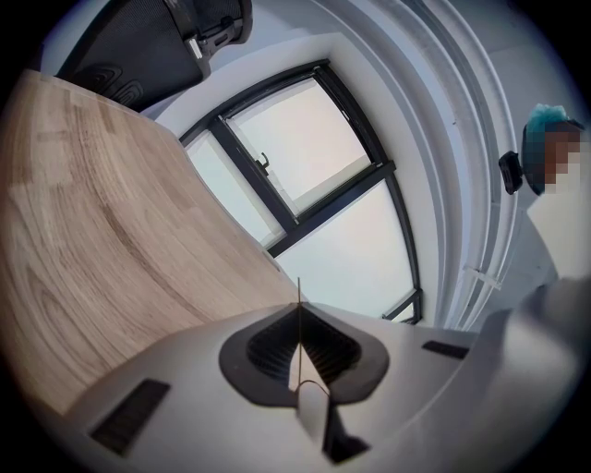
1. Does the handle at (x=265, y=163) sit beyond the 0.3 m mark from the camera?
yes
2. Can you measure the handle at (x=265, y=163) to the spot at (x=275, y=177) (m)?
0.106
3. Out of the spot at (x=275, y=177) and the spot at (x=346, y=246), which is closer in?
spot at (x=275, y=177)
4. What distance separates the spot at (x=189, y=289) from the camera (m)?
0.163
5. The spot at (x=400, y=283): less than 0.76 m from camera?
no
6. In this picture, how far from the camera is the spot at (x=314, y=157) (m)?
0.836
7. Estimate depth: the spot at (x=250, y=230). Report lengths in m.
0.888
